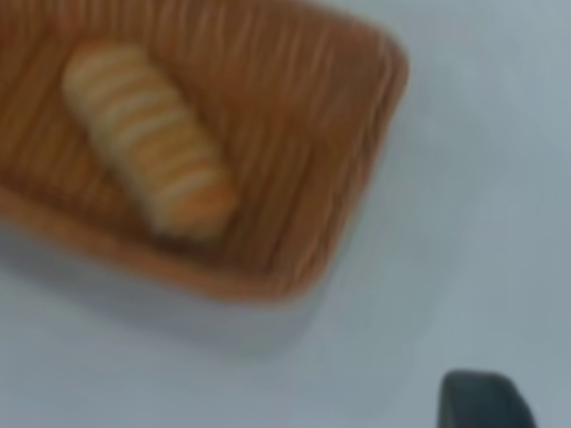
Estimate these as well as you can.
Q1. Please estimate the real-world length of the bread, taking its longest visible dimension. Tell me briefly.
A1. 0.146 m or so.

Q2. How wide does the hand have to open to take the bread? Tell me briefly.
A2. Just about 0.061 m.

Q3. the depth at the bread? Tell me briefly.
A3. Depth: 0.615 m.

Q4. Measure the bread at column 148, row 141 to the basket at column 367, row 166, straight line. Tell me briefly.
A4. About 0.127 m, straight-line.

